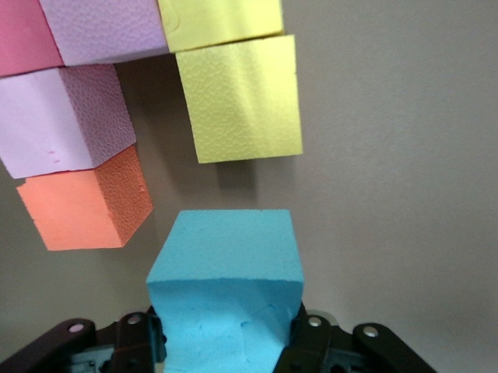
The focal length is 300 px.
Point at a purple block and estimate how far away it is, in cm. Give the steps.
Location: (64, 118)
Opposite edges: (57, 69), (71, 169)
Span in pixels = √((71 − 57)² + (169 − 69)²) = 101 px
Real span ≈ 6.0 cm
Distance from the camera = focal length × real span / span in pixels = 300 × 6.0 / 101 = 17.8 cm
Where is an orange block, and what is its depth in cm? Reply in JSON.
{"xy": [89, 209], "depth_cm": 20.2}
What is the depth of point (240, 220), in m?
0.154
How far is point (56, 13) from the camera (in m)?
0.149
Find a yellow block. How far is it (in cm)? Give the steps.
Location: (239, 85)
Opposite edges: (234, 43), (247, 158)
Span in pixels = √((247 − 234)² + (158 − 43)²) = 116 px
Real span ≈ 5.9 cm
Distance from the camera = focal length × real span / span in pixels = 300 × 5.9 / 116 = 15.3 cm
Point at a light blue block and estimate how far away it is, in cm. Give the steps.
Location: (226, 280)
Opposite edges: (149, 291), (302, 291)
Span in pixels = 302 − 149 = 153 px
Real span ≈ 6.1 cm
Distance from the camera = focal length × real span / span in pixels = 300 × 6.1 / 153 = 12.0 cm
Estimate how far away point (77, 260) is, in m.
0.301
